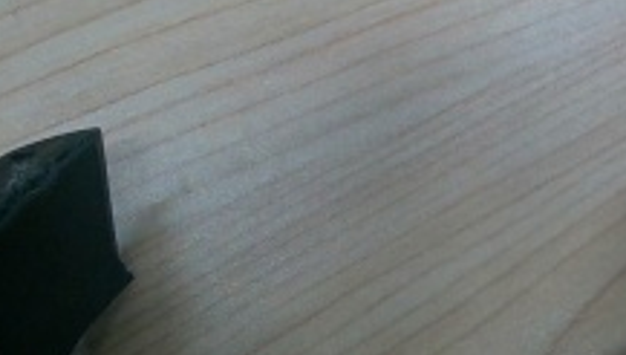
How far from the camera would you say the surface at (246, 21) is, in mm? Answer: 116 mm
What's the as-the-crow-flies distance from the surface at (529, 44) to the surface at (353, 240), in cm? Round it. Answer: 5 cm
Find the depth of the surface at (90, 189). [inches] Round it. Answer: 3 in
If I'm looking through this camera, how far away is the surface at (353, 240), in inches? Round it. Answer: 4 in
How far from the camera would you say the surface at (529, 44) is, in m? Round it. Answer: 0.11 m
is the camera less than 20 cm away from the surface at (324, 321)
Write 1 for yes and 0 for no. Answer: 1
